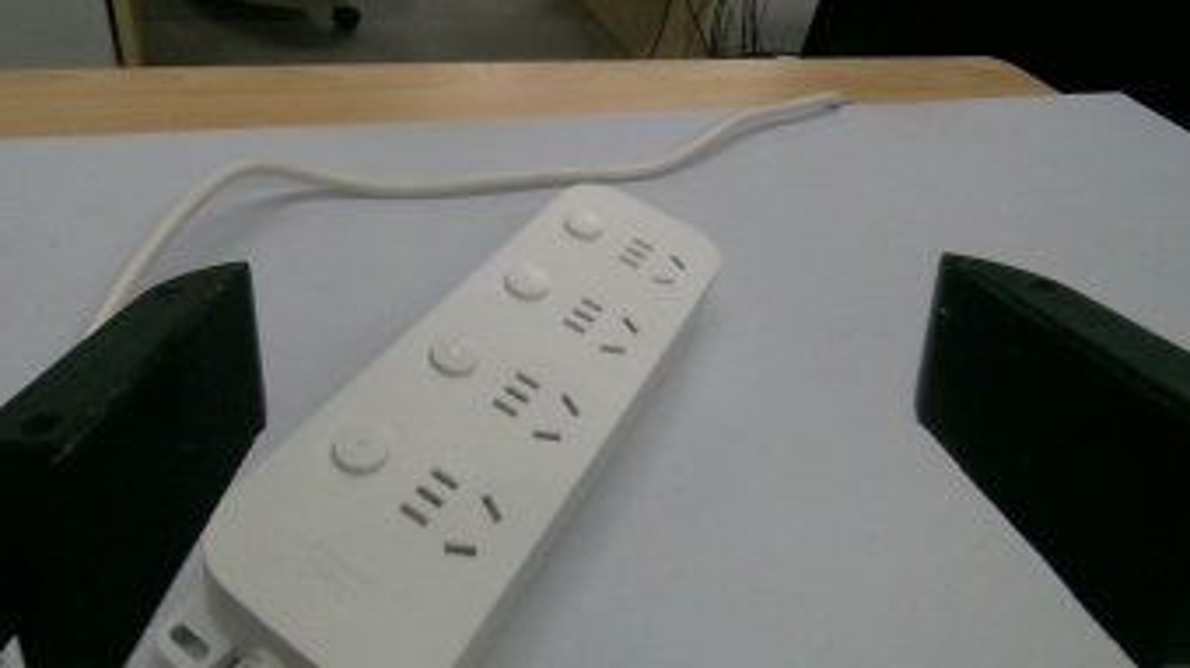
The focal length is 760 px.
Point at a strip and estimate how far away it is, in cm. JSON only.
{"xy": [470, 414], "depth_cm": 21.2}
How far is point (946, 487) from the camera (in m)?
0.262
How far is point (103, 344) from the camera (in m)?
0.077
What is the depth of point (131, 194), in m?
0.301
